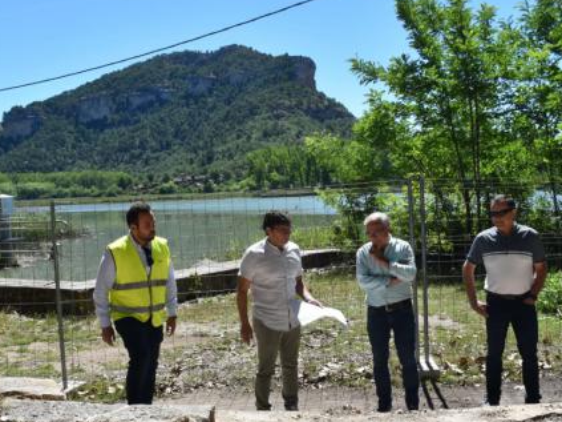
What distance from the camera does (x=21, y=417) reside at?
4833 mm

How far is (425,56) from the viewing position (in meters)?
17.3

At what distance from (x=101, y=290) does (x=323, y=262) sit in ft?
36.7

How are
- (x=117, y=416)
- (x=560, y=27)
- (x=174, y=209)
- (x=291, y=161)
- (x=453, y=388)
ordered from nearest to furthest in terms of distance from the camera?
(x=117, y=416), (x=453, y=388), (x=174, y=209), (x=560, y=27), (x=291, y=161)

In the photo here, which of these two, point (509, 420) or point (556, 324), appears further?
point (556, 324)

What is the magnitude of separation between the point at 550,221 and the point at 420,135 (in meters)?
6.12

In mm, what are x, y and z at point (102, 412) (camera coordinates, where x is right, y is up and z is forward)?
(-1221, -1375, 4871)

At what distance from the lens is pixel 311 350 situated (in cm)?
909

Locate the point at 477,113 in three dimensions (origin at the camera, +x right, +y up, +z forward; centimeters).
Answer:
(460, 226, 1720)

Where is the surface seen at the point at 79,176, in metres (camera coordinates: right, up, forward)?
(-19.41, 3.30, 69.33)

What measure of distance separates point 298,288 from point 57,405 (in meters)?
2.20

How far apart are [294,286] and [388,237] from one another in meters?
0.88

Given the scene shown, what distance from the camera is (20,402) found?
17.3 ft

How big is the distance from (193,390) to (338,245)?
26.1ft

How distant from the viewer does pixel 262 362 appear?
610cm

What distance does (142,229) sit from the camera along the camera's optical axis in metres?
5.72

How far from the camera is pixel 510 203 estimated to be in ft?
19.4

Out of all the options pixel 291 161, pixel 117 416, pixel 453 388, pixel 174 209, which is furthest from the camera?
pixel 291 161

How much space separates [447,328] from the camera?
990cm

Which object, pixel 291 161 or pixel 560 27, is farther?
pixel 291 161

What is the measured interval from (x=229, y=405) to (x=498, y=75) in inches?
482

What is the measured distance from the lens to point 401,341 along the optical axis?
6009 mm

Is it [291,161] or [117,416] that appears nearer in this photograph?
[117,416]
